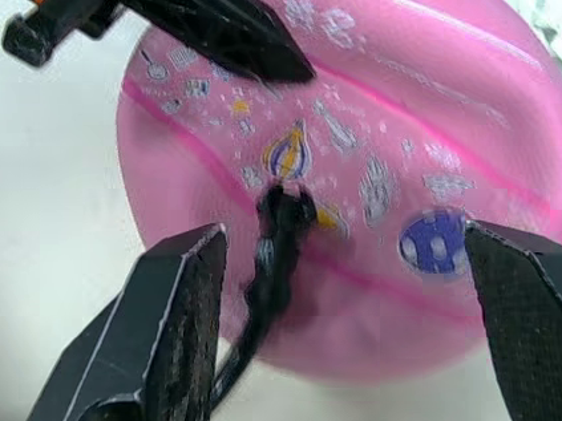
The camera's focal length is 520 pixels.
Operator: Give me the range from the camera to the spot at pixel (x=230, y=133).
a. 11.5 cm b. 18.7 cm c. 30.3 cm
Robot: b. 18.7 cm
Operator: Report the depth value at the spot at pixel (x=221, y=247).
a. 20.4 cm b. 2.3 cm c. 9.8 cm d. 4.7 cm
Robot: c. 9.8 cm
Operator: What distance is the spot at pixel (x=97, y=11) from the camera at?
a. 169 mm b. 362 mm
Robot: a. 169 mm
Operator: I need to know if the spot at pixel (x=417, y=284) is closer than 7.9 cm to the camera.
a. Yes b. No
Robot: b. No
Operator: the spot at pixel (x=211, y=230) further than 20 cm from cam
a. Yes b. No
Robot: b. No
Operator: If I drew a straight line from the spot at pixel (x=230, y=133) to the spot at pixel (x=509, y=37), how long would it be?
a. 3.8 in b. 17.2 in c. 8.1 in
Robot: a. 3.8 in
